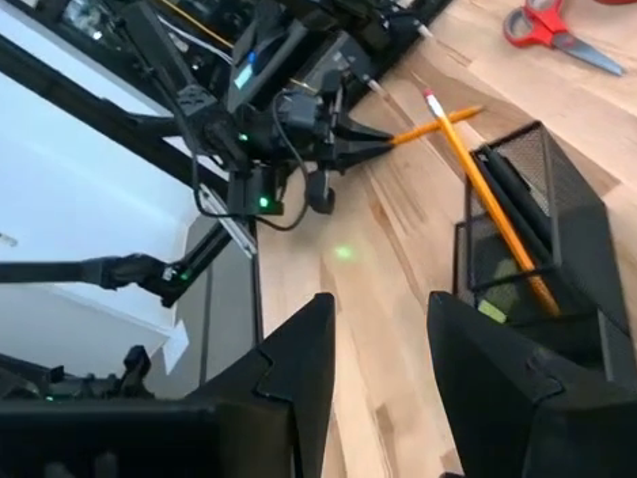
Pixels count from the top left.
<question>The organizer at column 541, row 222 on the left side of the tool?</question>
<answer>Nope</answer>
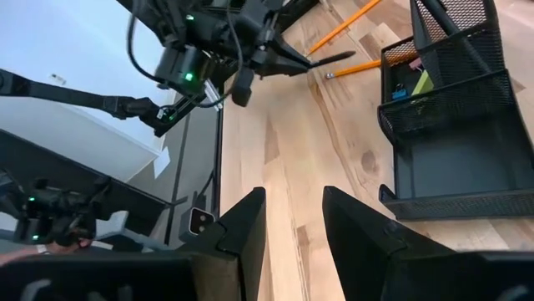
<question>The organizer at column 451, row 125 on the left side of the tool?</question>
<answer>Nope</answer>
